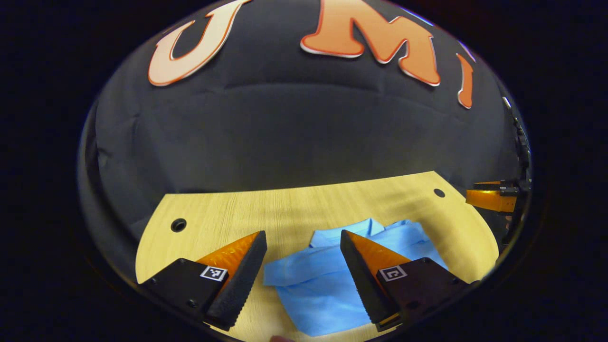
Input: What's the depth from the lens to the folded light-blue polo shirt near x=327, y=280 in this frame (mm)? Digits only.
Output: 199
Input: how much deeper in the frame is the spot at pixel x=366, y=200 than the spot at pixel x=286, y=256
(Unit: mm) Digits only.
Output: 139
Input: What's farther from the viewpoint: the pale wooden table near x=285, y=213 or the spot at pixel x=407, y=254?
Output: pale wooden table near x=285, y=213
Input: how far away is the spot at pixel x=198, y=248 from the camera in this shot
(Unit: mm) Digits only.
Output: 235
